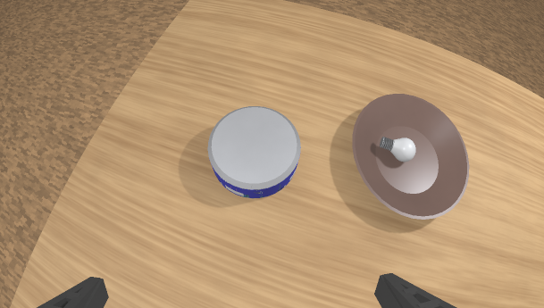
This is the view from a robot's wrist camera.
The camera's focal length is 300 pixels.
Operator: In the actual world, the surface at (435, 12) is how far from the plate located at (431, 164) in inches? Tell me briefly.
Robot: Approximately 79.3 inches.
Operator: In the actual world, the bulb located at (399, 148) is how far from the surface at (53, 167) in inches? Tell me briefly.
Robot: Approximately 58.1 inches.
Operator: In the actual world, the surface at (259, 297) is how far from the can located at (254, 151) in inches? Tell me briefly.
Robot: Approximately 5.1 inches.
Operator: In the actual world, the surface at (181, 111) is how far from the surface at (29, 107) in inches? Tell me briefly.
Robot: Approximately 65.3 inches.
